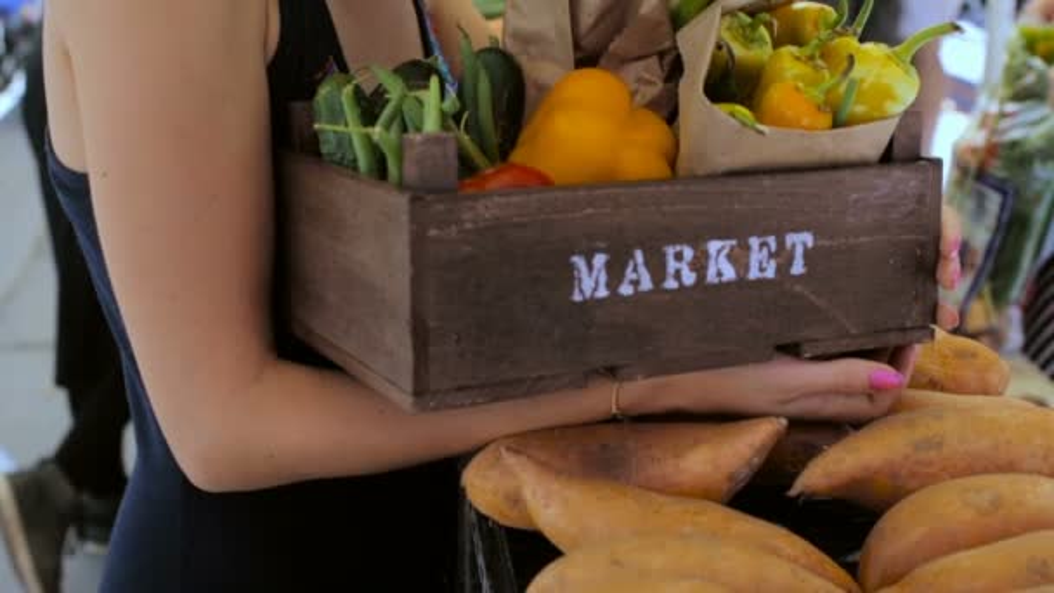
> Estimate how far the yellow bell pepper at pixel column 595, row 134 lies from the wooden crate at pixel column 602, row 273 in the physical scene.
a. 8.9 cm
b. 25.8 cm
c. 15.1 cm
a. 8.9 cm
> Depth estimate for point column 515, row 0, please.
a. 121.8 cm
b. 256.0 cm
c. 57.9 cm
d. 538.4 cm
a. 121.8 cm
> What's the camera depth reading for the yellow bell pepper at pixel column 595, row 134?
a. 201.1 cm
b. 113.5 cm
b. 113.5 cm
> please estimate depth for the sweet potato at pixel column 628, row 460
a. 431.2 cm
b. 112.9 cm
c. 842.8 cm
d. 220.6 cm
b. 112.9 cm
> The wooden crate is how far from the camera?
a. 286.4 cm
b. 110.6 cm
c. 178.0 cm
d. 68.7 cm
b. 110.6 cm
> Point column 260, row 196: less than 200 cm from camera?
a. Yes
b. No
a. Yes
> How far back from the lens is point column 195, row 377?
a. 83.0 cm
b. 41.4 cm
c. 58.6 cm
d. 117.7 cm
d. 117.7 cm
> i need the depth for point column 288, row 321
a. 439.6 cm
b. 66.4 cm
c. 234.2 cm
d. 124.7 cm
d. 124.7 cm
